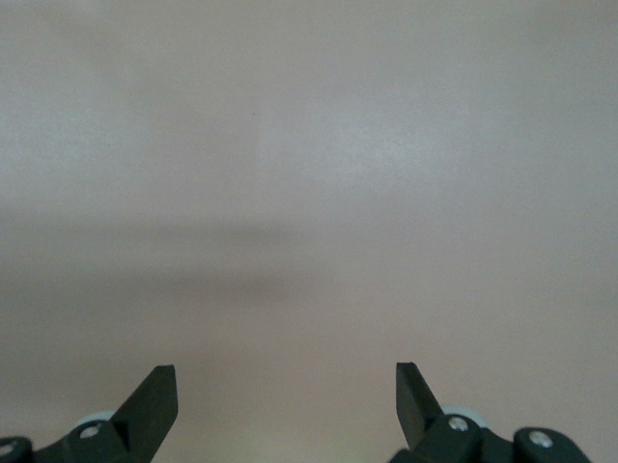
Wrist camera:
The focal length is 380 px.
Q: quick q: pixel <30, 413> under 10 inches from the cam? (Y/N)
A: N
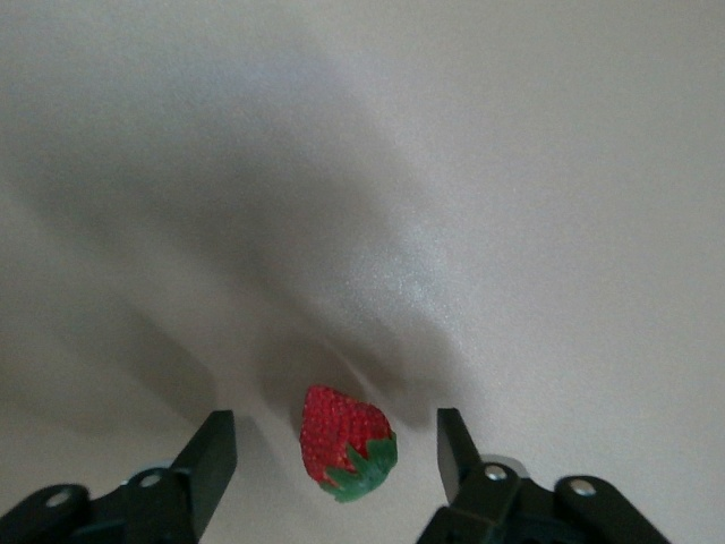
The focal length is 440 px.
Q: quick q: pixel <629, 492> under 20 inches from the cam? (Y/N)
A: Y
